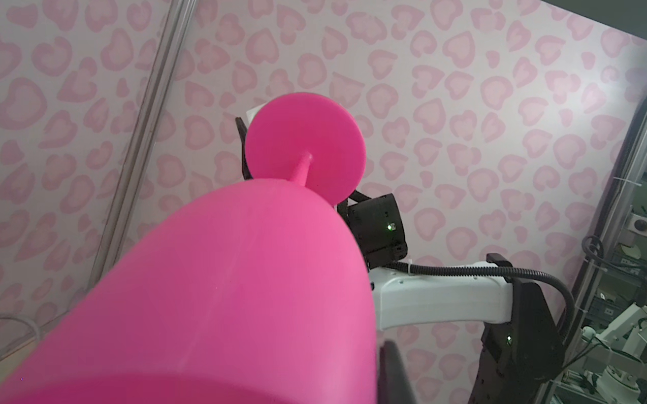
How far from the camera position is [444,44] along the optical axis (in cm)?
69.9

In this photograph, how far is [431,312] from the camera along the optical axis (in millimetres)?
398

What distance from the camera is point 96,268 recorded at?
2.806 ft

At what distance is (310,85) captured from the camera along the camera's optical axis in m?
0.756

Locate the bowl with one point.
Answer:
(215, 309)

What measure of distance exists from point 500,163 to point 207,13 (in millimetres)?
721

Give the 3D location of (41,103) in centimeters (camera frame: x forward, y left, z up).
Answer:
(58.3, 42.5, 14.6)

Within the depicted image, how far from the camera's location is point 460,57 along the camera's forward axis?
0.698 meters

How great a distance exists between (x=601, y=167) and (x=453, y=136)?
1.106 feet

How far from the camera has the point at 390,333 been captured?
2.662ft

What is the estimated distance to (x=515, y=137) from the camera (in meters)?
0.705

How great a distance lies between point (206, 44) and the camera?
2.519 ft

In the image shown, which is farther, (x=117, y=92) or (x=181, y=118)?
(x=181, y=118)

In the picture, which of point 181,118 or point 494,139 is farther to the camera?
point 181,118

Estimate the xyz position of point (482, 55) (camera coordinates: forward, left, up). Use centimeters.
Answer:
(69.0, -35.4, 30.5)

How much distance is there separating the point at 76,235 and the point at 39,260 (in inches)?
2.87

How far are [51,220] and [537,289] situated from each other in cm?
79.4

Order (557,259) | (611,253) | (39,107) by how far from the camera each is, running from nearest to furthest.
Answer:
1. (39,107)
2. (611,253)
3. (557,259)
